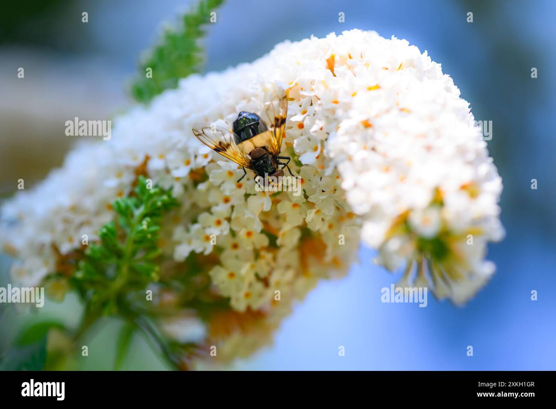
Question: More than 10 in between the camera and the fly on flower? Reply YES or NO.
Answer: NO

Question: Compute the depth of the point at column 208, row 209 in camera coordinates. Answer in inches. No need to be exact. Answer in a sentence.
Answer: Looking through the camera, the point at column 208, row 209 is about 6 in away.

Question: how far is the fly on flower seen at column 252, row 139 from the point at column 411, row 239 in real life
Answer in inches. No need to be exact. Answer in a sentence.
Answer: From the point at column 411, row 239 to the fly on flower seen at column 252, row 139 it is 2 in.

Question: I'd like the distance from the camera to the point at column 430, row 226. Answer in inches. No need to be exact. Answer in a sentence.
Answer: The camera is separated from the point at column 430, row 226 by 4 in.

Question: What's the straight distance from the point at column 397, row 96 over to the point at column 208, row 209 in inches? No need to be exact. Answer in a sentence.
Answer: Measured point to point, the point at column 397, row 96 and the point at column 208, row 209 are 2 in apart.

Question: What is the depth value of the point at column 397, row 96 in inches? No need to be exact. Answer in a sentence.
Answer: The depth of the point at column 397, row 96 is 5 in.

